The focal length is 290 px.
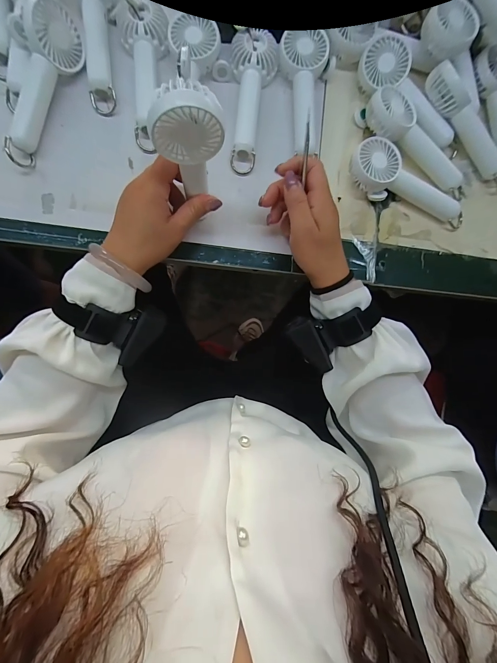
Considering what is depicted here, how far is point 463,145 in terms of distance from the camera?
1.244 ft

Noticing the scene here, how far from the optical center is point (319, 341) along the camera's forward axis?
1.090 feet

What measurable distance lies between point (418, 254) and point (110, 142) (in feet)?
1.311

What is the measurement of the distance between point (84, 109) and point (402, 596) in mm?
517

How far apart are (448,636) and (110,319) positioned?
0.327m

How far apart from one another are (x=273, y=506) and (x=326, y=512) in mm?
36

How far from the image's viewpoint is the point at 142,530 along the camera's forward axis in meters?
0.173

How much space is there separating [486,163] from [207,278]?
0.809 metres

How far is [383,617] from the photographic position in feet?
0.489

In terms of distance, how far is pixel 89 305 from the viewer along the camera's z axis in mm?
281

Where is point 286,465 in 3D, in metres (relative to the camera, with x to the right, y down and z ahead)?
(0.030, 0.103, 0.228)

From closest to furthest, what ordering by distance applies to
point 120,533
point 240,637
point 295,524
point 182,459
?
point 240,637 → point 120,533 → point 295,524 → point 182,459

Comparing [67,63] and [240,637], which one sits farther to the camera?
[67,63]

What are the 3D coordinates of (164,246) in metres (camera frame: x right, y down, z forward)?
(-0.084, -0.085, 0.297)

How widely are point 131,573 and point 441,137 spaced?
516 millimetres

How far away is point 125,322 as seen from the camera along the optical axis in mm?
315

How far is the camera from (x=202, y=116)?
0.215 meters

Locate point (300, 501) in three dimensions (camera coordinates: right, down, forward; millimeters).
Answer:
(37, 120, 209)

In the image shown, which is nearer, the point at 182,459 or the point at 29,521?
the point at 29,521

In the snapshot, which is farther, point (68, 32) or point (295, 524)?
point (68, 32)

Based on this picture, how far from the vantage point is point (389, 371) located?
28.8 cm

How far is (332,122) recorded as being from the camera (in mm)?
372

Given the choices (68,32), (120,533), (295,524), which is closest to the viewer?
(120,533)
